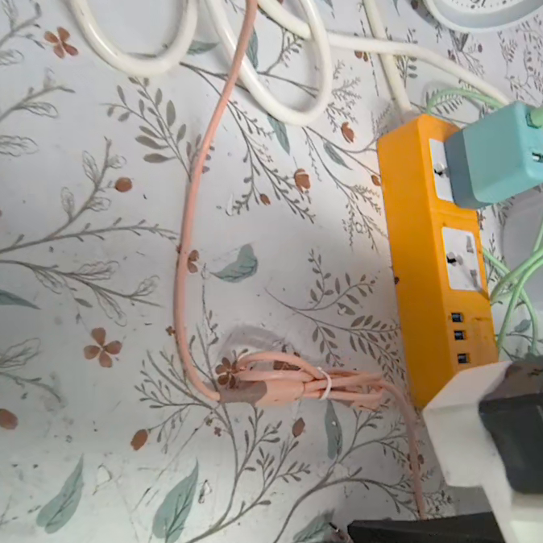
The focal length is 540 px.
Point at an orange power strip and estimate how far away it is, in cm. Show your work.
Pixel: (436, 235)
Edge pixels: (392, 266), (481, 254)
Span in the image = √((481 − 392)² + (266 − 254)²) = 90 px
True span ≈ 5.4 cm
Distance = focal length × true span ÷ span in the image = 540 × 5.4 ÷ 90 = 32.4 cm
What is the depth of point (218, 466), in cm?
22.7
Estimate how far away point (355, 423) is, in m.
0.278
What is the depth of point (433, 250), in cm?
29.8
